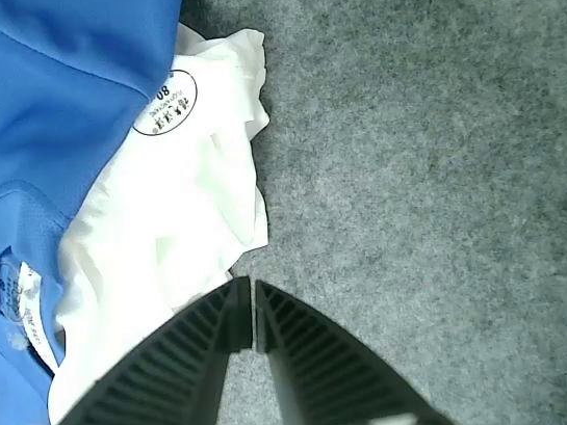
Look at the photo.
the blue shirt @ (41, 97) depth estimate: 187 mm
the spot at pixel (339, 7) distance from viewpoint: 199 mm
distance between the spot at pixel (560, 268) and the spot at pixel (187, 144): 185 mm
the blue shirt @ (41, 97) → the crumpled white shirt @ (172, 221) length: 72 mm
